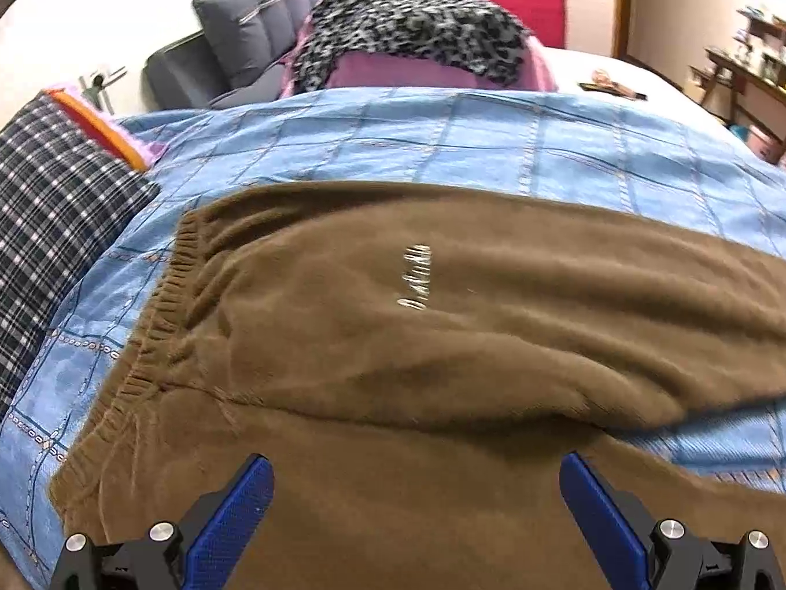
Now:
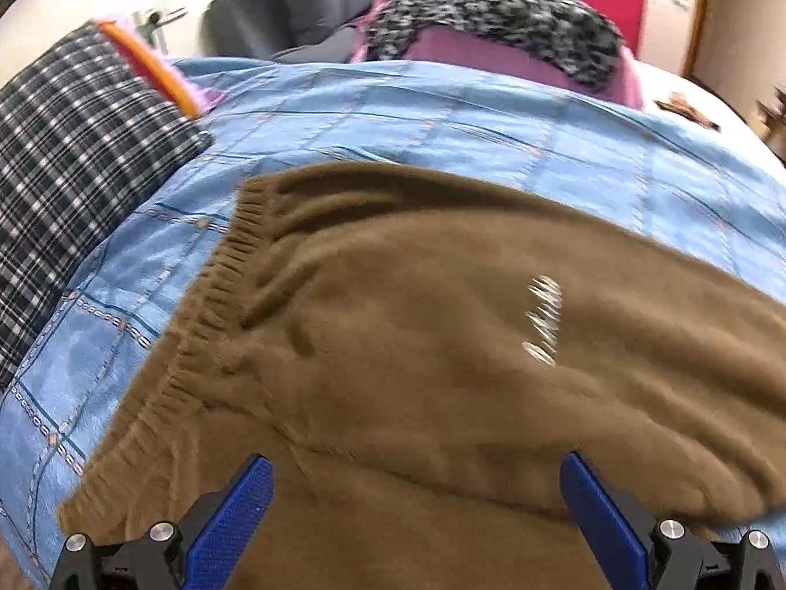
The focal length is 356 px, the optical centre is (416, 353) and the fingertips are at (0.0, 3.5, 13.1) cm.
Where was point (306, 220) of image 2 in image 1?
[229, 238]
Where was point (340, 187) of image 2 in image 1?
[254, 209]
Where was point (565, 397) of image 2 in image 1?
[428, 330]
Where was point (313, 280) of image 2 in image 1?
[234, 281]
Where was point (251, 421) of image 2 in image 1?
[193, 391]
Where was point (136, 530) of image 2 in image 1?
[107, 485]
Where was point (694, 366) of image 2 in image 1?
[573, 292]
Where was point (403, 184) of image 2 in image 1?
[303, 197]
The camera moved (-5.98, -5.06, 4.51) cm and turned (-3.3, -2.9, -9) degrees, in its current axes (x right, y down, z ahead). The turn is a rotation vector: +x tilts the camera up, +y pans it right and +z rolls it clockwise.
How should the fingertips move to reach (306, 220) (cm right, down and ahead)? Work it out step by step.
In image 1: (229, 238)
Lens distortion: too large to triangulate
Depth ≈ 25.9 cm
Right of the camera ≈ -8.7 cm
Down from the camera ≈ -10.6 cm
Offset = (right, down, depth) − fingertips = (-8.7, -10.6, 25.9) − (0.0, 3.5, 13.1) = (-8.7, -14.1, 12.8) cm
Between the fingers? no
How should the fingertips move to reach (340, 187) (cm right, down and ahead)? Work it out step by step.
In image 1: (254, 209)
Lens distortion: too large to triangulate
Depth ≈ 26.6 cm
Right of the camera ≈ -6.2 cm
Down from the camera ≈ -13.6 cm
Offset = (right, down, depth) − fingertips = (-6.2, -13.6, 26.6) − (0.0, 3.5, 13.1) = (-6.2, -17.1, 13.5) cm
Between the fingers? no
